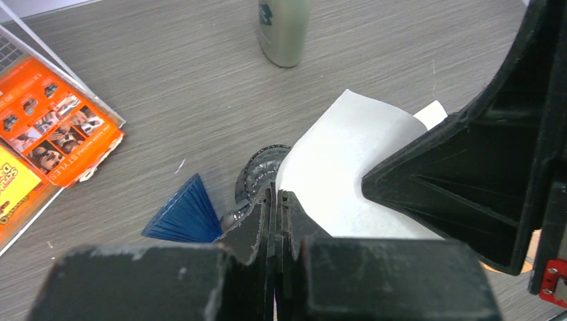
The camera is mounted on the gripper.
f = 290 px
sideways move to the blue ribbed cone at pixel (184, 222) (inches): 4.3 to the left
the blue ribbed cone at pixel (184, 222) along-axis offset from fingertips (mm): 77
